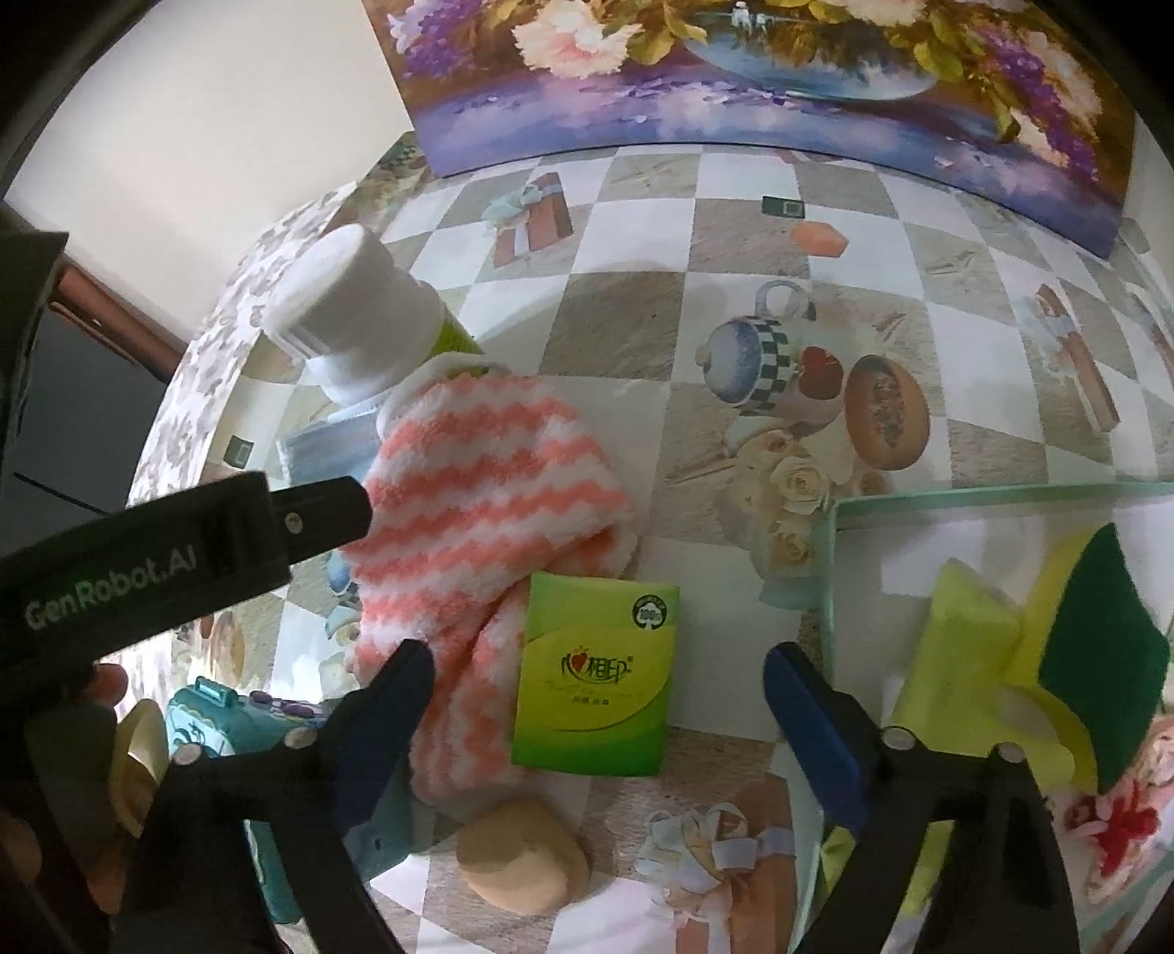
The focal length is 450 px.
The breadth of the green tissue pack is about 4.5 centimetres.
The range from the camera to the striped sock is 14.8 centimetres.
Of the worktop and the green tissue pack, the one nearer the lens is the green tissue pack.
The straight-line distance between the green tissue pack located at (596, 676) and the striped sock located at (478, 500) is 6.9 centimetres.
